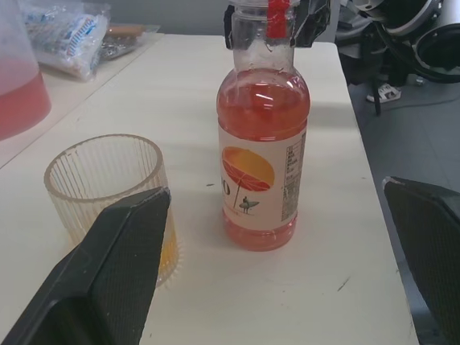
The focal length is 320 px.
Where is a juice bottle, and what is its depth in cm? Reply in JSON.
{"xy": [263, 96], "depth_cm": 19.0}
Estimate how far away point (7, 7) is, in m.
0.356
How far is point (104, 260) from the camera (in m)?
0.061
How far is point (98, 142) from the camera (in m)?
0.217
